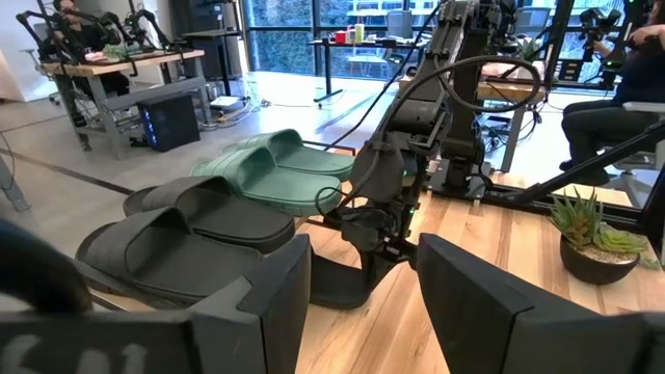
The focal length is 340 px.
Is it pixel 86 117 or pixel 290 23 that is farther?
pixel 290 23

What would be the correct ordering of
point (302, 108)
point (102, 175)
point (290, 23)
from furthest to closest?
1. point (290, 23)
2. point (302, 108)
3. point (102, 175)

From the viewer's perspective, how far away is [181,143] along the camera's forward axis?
137.41 inches

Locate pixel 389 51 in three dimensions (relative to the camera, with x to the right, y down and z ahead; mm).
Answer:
(764, -1954, 4722)

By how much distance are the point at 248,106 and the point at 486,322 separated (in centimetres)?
478.1

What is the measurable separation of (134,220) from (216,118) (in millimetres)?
3977

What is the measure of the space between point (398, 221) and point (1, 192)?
3.273 meters

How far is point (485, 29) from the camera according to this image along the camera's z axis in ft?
1.710

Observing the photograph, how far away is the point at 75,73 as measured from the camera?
290.7 cm

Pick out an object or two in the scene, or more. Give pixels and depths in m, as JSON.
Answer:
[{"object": "dark slide", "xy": [339, 281], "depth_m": 0.544}]

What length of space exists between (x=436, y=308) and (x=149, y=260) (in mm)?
347

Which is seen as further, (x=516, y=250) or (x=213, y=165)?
(x=516, y=250)

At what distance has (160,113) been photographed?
325.4cm

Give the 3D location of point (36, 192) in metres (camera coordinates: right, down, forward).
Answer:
(-2.338, 0.020, 2.611)

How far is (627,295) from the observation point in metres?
0.524

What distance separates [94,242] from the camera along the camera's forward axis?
0.353m

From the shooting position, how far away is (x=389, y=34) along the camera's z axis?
454.8 centimetres

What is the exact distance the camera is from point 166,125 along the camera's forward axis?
10.927 ft
